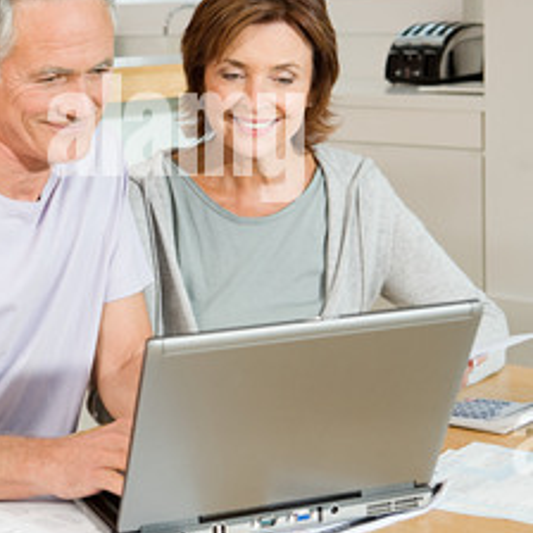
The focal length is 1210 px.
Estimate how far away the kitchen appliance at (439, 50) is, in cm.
376.4
